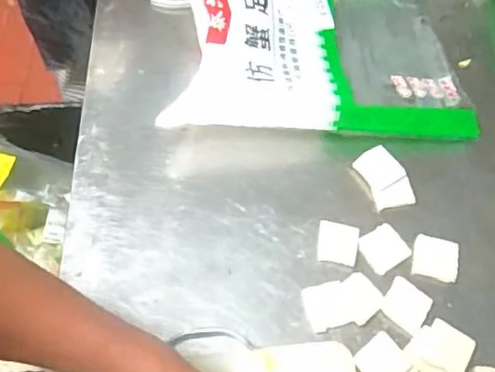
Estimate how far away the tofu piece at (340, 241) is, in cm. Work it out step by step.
Edge pixels: (317, 239), (358, 247)
Real size: about 4.6 cm
Apparent size = sqrt((358 - 317)^2 + (247 - 239)^2) = 42 px
Focal length: about 610 px
Distance from the camera = focal length * real size / apparent size = 610 * 4.6 / 42 = 66.8 cm
